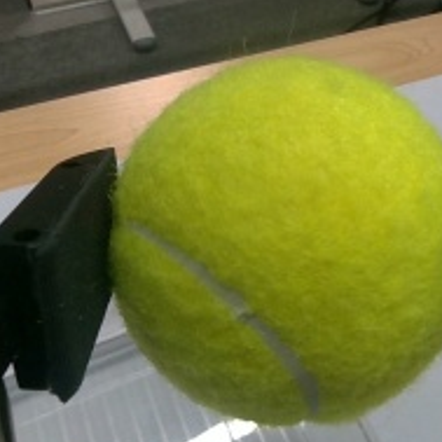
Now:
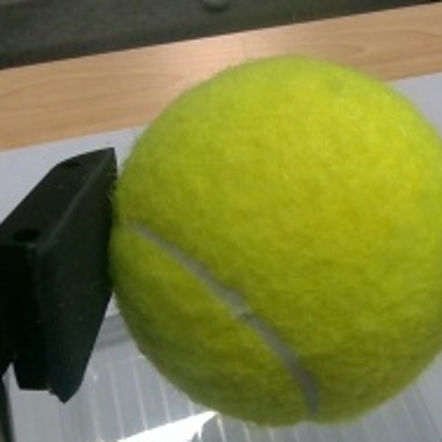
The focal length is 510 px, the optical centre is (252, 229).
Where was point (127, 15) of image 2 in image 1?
[55, 61]
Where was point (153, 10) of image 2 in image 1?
[81, 55]
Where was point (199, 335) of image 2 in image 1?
on the gripper
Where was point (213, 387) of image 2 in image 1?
on the gripper
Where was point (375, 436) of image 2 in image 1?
out of view
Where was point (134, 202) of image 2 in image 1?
on the gripper
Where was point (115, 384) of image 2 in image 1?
out of view
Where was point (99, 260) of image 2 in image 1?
on the gripper
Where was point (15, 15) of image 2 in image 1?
out of view
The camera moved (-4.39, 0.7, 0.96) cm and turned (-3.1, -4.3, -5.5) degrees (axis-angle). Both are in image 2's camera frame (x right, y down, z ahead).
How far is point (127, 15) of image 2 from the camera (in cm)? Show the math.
In image 1: (55, 61)
Lens distortion: small
Without the rotation = (55, 61) rotated by (3.1, 4.3, 5.5) degrees = (112, 18)
Disparity in x = 112 − 127 = -15 px
Pixels from centre = 112 − 252 = -140 px
Depth = (focal length × move right − pixels from centre × move ahead) / disparity = (510 × (-4.39) − (-140) × 0.96) / (-15) = (-2238.9 − (-134.4)) / (-15) = -2104.5 / (-15) = 140.3 cm
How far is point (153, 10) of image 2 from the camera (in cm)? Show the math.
In image 1: (81, 55)
Lens distortion: small
Without the rotation = (81, 55) rotated by (3.1, 4.3, 5.5) degrees = (138, 14)
Disparity in x = 138 − 153 = -15 px
Pixels from centre = 138 − 252 = -114 px
Depth = (focal length × move right − pixels from centre × move ahead) / disparity = (510 × (-4.39) − (-114) × 0.96) / (-15) = (-2238.9 − (-109.44)) / (-15) = -2129.46 / (-15) = 142.0 cm
